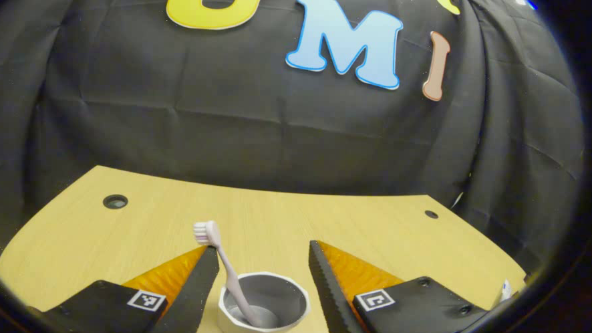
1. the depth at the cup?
Depth: 22.8 centimetres.
